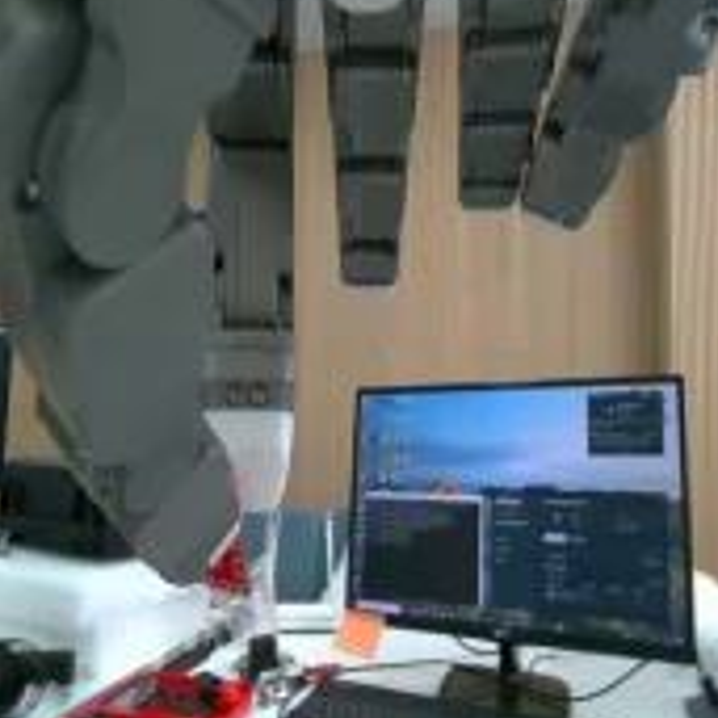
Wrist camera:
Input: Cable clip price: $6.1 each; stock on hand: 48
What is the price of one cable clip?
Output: $6.1
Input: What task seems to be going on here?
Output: Unclear; a robot hand is held over a cluttered desk
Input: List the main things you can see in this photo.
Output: Grey robot fingers, computer screen, keyboard, orange sticky note, red tray, cables
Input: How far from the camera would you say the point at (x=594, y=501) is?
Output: approximately 91.0 centimeters
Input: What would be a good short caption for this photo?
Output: Robot hand above a computer desk
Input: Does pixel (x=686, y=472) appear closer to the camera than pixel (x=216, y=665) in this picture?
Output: yes
